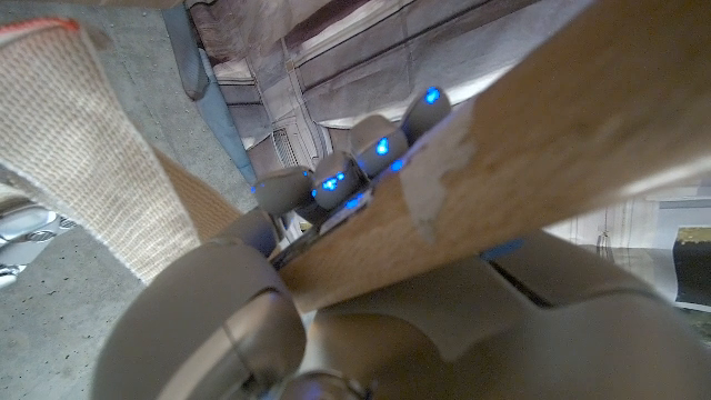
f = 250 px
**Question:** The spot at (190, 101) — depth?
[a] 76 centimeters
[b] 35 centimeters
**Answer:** [a]

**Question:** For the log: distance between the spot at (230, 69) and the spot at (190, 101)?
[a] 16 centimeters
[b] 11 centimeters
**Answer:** [a]

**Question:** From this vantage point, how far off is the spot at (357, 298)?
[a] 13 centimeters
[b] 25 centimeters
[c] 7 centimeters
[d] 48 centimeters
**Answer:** [c]

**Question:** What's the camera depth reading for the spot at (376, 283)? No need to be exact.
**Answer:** 6 centimeters

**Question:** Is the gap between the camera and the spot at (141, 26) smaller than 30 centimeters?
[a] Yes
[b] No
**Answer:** [b]

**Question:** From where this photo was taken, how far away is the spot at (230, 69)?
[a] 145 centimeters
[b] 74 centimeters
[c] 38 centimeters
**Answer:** [b]

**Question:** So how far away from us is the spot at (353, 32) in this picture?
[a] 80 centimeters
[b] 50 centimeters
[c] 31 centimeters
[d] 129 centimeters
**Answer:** [b]

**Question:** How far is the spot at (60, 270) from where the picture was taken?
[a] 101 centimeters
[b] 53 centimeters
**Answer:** [b]

